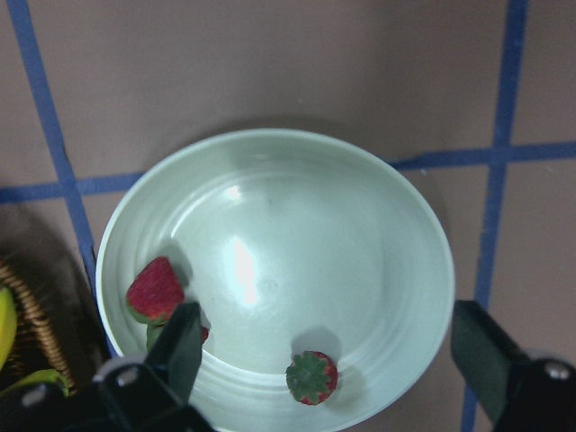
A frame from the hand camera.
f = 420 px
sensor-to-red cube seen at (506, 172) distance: not visible
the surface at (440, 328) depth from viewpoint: 23 centimetres
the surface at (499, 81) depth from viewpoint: 21 centimetres
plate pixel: (296, 235)
